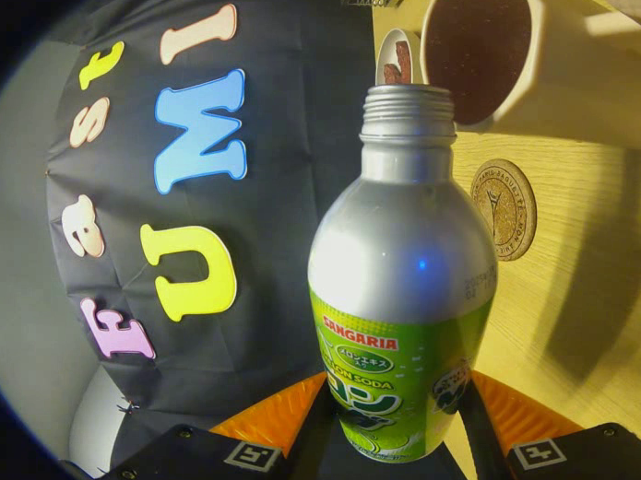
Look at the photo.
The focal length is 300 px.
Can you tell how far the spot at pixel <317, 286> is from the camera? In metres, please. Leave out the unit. 0.092
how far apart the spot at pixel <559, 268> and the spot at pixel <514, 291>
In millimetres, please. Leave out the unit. 65
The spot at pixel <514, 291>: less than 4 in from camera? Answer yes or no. No.
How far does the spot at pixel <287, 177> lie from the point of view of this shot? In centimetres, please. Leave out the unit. 73.1
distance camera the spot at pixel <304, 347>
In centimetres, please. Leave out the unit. 83.6
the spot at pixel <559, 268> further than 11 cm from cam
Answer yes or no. Yes.
